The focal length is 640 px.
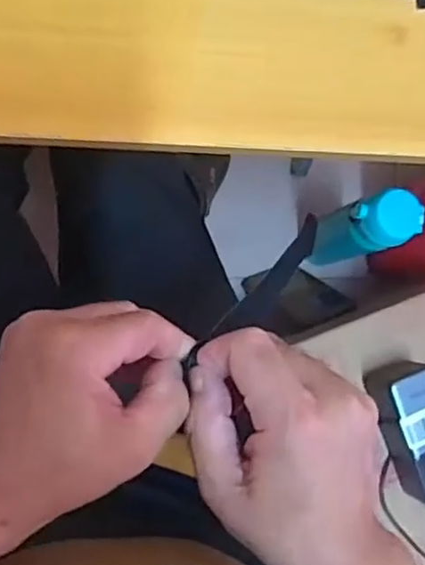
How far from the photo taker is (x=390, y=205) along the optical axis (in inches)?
26.91

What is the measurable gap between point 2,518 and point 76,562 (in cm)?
6.2

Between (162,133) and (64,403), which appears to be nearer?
(64,403)

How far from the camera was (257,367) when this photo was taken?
11.49 inches

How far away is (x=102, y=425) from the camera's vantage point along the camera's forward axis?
0.277 metres

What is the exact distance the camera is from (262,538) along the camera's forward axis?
0.287 metres

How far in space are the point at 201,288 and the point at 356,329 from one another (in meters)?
0.211

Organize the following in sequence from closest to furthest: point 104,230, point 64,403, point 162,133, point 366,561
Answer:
point 64,403 < point 366,561 < point 162,133 < point 104,230

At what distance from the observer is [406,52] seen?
1.300 ft

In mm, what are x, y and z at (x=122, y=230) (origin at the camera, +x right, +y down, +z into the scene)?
(-74, -43, 519)

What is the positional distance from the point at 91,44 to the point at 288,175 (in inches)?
22.39

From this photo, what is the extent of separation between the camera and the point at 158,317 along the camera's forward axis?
0.306 meters

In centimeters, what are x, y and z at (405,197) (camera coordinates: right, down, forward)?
(20.0, -8.9, 68.6)

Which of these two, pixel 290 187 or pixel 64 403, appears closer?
pixel 64 403

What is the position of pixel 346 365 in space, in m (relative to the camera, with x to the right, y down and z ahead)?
(0.133, 0.083, 0.652)

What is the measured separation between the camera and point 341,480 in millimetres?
289

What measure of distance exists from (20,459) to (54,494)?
22 millimetres

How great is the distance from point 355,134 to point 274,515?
0.732 feet

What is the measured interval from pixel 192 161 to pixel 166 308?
315mm

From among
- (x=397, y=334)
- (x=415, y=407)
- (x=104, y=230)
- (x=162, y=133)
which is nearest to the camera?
(x=162, y=133)

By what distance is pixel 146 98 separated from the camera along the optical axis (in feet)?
1.188

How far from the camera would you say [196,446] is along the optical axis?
0.995 feet

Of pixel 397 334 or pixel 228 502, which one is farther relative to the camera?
pixel 397 334
